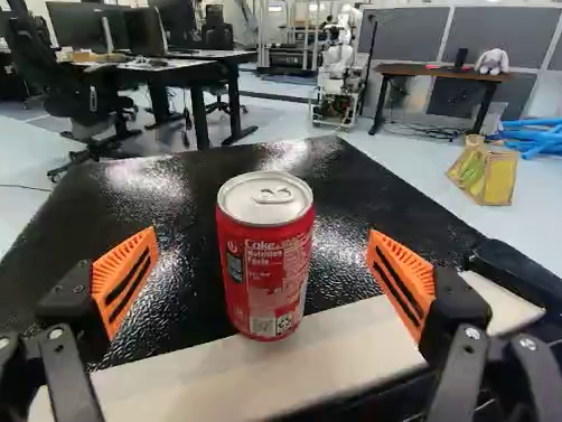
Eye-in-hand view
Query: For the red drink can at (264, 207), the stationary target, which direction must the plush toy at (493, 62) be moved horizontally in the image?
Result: left
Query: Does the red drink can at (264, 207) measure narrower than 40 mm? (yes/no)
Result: no
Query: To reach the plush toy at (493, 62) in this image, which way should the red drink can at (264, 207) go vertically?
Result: up
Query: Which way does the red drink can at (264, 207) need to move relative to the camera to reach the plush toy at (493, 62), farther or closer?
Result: farther
